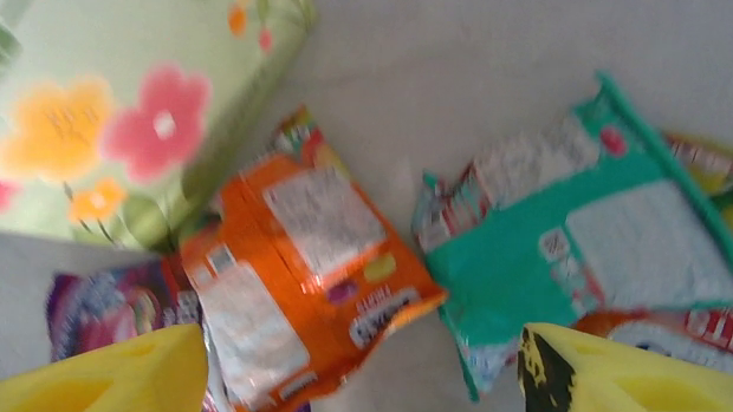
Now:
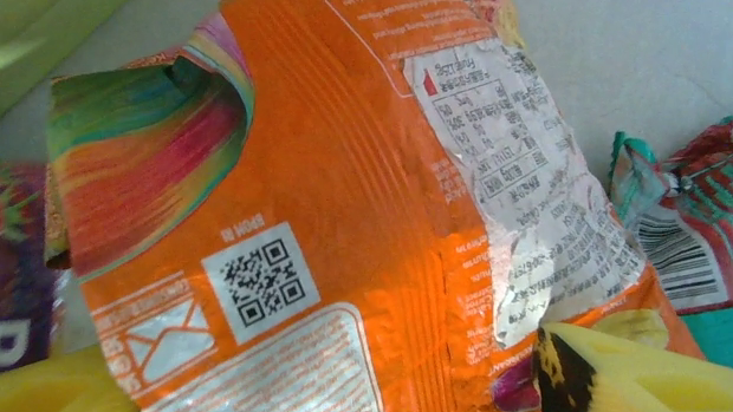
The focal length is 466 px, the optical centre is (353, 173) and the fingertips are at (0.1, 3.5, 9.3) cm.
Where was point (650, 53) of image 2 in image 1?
[445, 128]
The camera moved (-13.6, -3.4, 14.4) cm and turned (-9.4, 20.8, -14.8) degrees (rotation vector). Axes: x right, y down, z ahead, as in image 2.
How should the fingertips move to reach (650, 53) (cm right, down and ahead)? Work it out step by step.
In image 1: (445, 128)
Lens distortion: small
Without the rotation = (445, 128) rotated by (9.4, -20.8, 14.8) degrees = (294, 53)
Parallax in x = 294 - 650 = -356 px
Pixels from centre = 294 - 353 = -59 px
Depth = (focal length · move right - pixels from centre · move ahead) / parallax = (466 · (-13.6) - (-59) · 14.4) / (-356) = (-6337.6 - (-849.6)) / (-356) = -5488 / (-356) = 15.4 cm
Right of the camera = (x - centre x) · depth / focal length = (650 - 353) · 15.4 / 466 = 9.8 cm
Down from the camera = (y - centre y) · depth / focal length = (53 - 173) · 15.4 / 466 = -4.0 cm
From the fingertips = (right, down, depth) - fingertips = (9.8, -4.0, 15.4) - (0.1, 3.5, 9.3) = (9.7, -7.5, 6.1) cm
Would closing now pinch that exact spot? no
